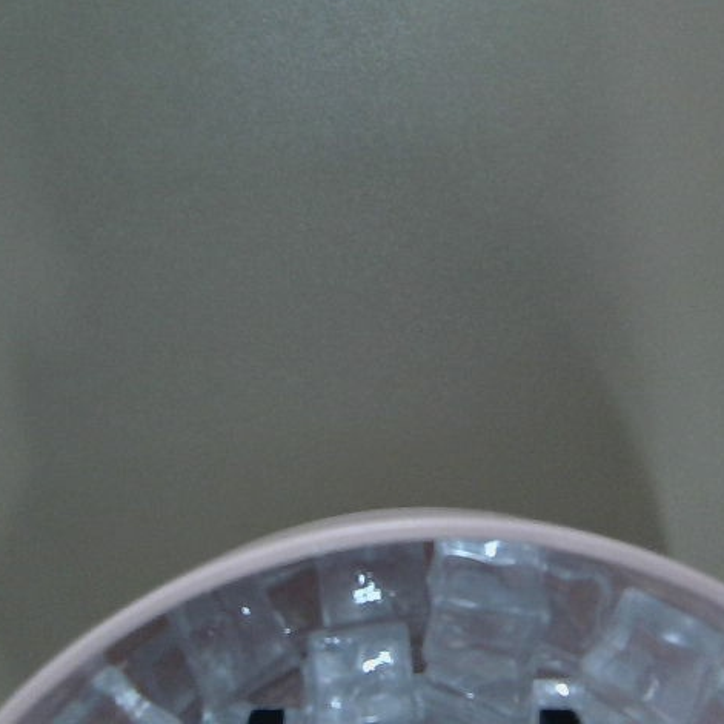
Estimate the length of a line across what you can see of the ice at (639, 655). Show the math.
Physical size ≈ 2.5 cm
Endpoints: (601, 637), (709, 690)
Apparent size = √((709 - 601)² + (690 - 637)²) = 120 px
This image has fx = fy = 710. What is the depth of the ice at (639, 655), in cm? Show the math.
Depth = focal length × physical size / apparent size = 710 × 2.5 / 120 = 14.8 cm
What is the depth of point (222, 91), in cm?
21.1
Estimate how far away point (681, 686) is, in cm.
15.1
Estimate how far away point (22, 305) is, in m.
0.213
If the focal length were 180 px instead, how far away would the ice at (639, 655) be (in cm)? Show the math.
Depth = focal length × physical size / apparent size = 180 × 2.5 / 120 = 3.8 cm
